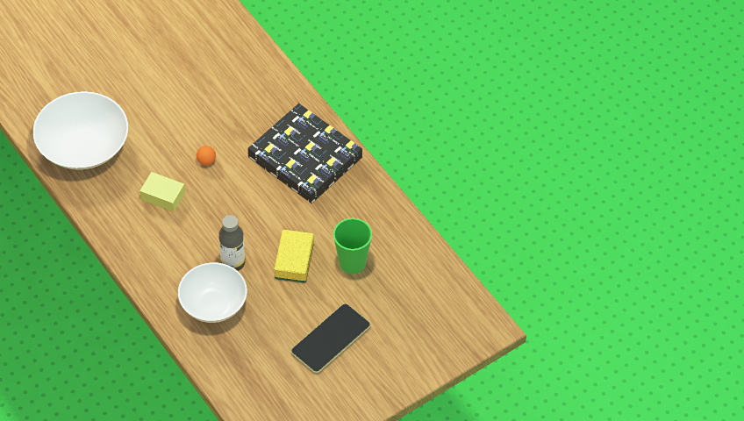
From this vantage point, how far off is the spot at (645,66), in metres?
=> 5.82 meters
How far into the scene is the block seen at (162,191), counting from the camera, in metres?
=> 4.56 meters
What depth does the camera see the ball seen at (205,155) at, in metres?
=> 4.60 meters
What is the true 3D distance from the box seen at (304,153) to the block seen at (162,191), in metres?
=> 0.30 meters
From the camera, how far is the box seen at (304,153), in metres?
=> 4.61 meters
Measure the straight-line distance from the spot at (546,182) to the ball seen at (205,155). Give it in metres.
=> 1.26 meters
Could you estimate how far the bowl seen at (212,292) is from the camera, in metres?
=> 4.45 meters
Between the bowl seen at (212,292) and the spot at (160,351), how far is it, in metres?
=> 0.91 meters
